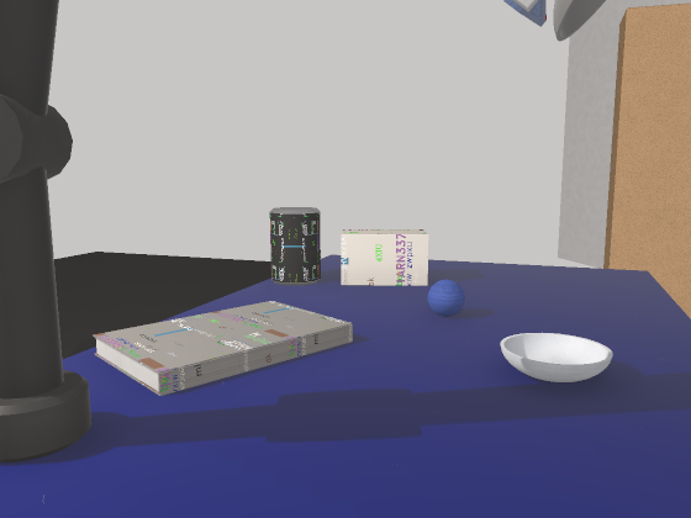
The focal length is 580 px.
Q: Please verify whether the lens is less than 1000 mm from the can at (295, 246).
A: yes
Q: If I'm looking through this camera, how far away is the ball at (446, 297), in millimetres? Number only.
A: 643
Q: depth of the bowl at (555, 353)
Answer in millimetres. Number only.
A: 506
Q: What's the z-distance of pixel (96, 400) from the camera, in millimetres? Number only.
A: 434
Q: Is pixel (311, 279) nearer the camera than pixel (135, 328), or is it the reverse?
A: pixel (135, 328)
Q: What is the true 3D distance from the box at (384, 258) to pixel (62, 421), in millimetres? Number only.
A: 541
Q: Estimate how far from the lens pixel (62, 421) is. Answer in millimetres. Number only.
A: 353
